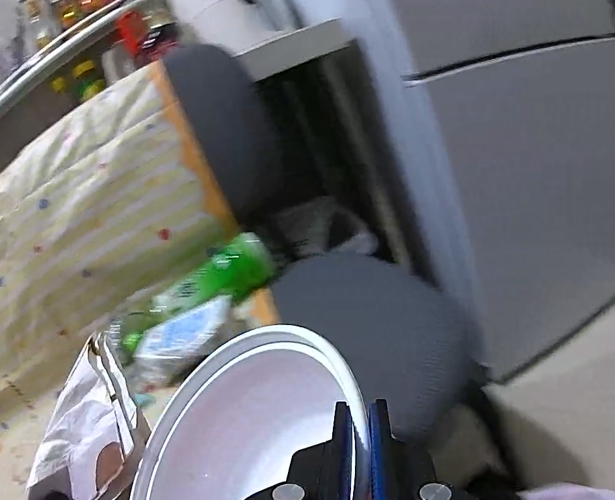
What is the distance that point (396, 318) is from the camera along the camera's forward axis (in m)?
0.306

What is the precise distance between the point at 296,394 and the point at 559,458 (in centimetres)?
63.2

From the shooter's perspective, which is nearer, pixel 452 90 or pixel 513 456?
pixel 513 456

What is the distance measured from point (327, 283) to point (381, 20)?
37.4 cm

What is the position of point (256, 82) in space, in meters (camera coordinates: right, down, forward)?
(-0.082, -0.257, 0.572)

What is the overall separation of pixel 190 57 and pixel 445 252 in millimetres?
531

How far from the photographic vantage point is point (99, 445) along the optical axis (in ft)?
0.595

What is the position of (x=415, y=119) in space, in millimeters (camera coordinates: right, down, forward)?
(154, -200, 566)

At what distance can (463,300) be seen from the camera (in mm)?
694

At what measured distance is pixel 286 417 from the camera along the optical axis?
0.163 m

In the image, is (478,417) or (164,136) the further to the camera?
(164,136)

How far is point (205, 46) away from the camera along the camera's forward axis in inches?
20.41

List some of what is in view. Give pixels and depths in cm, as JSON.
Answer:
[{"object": "noodle cup", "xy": [250, 432], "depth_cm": 17.0}]

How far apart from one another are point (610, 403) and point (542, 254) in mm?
319

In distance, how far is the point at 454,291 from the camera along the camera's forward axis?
0.723 m

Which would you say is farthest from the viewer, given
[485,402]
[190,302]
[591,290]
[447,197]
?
[591,290]

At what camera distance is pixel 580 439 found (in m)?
0.527

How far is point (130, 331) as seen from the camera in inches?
18.74
